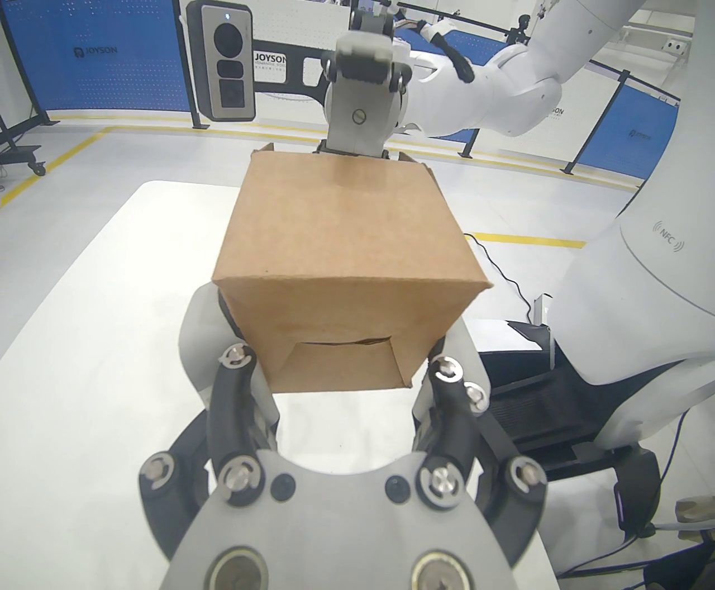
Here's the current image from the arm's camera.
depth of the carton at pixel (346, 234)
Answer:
~80 mm
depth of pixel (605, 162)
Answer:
~3216 mm
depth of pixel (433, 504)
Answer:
~51 mm
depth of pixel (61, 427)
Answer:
~247 mm
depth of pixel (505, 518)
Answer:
~59 mm
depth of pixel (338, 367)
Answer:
~114 mm
